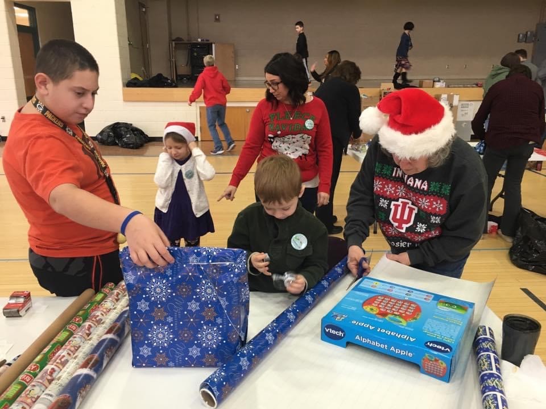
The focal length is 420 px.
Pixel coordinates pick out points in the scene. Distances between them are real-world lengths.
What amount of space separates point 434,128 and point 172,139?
1.57 meters

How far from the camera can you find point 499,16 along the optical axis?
35.6ft

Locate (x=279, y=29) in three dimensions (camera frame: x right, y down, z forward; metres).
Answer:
(0.17, -4.48, 10.85)

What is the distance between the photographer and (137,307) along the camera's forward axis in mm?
968

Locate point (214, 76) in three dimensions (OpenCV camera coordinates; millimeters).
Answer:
(-919, -2022, 6672)

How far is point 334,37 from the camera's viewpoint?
11.0 m

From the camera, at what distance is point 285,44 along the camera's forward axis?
432 inches

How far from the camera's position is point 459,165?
136cm

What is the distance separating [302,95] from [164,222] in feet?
3.68

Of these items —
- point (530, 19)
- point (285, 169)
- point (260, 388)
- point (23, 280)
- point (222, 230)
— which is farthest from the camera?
point (530, 19)

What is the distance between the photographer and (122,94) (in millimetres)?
7492

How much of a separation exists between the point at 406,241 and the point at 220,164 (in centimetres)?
469

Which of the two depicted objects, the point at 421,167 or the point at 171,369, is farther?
the point at 421,167

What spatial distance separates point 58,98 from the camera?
45.9 inches

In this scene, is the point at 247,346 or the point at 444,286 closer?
the point at 247,346

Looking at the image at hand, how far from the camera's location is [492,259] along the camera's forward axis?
3.22 m

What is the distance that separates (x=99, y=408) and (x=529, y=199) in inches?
192

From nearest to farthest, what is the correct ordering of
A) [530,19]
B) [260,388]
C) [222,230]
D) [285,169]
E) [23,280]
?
[260,388] < [285,169] < [23,280] < [222,230] < [530,19]

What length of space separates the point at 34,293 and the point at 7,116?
5992 mm

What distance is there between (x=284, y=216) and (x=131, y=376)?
651 mm

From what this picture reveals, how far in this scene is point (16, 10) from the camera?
775 centimetres

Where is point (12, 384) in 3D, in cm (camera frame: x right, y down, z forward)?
(-58, 40, 94)

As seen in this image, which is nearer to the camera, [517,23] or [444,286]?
[444,286]
